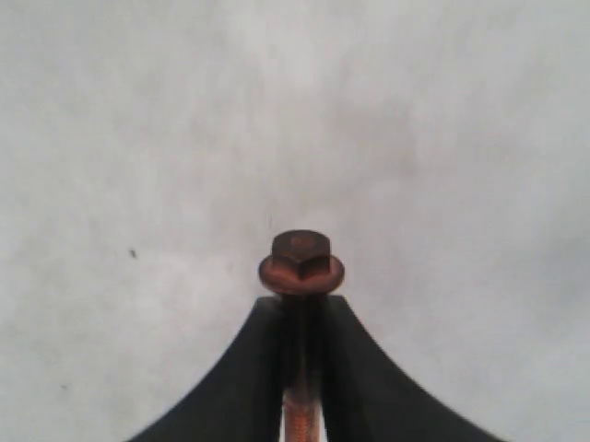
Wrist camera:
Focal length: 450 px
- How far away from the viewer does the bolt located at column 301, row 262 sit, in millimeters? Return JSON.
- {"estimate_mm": 102}
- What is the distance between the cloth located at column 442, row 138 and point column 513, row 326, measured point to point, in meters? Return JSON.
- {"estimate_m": 0.116}
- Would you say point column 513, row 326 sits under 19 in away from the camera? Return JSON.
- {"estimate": true}
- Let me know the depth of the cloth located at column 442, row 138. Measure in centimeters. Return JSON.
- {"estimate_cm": 26.0}
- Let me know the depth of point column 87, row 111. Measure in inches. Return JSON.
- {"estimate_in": 8.9}
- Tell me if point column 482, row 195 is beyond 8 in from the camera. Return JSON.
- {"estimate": true}
